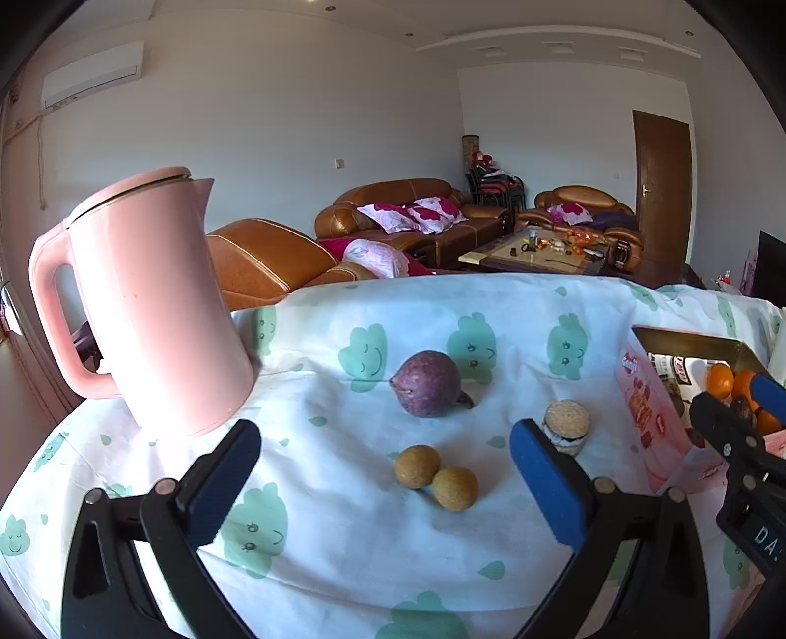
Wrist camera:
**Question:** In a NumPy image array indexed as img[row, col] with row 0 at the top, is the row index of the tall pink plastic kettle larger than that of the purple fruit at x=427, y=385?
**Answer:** no

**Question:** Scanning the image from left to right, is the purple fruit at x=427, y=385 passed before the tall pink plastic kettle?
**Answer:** no

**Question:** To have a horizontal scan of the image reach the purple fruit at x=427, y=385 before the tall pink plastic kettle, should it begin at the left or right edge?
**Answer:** right

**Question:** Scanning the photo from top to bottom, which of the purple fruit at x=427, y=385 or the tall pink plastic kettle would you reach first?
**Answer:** the tall pink plastic kettle

